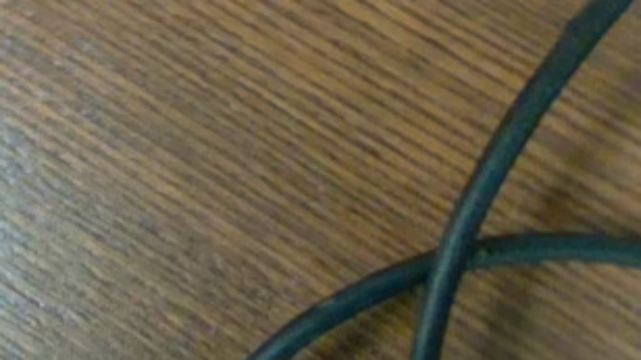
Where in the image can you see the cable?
(502, 150)

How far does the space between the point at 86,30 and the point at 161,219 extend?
33mm

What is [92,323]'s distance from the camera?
0.335 ft

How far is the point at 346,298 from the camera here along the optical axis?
0.099 meters

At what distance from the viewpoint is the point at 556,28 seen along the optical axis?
4.11 inches

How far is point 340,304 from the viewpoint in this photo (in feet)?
0.326

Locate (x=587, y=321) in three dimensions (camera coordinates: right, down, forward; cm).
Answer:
(3.9, 2.1, 10.1)

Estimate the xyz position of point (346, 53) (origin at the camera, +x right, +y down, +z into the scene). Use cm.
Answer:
(0.4, -1.9, 10.5)

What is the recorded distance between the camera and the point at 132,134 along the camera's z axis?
0.342 ft

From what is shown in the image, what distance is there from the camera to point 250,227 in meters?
0.103

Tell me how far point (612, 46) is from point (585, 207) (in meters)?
0.024

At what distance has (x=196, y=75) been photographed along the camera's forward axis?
10.5 cm

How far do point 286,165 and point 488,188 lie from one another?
3.0cm

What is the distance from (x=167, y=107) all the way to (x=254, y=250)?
26 mm

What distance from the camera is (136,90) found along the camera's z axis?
0.105m
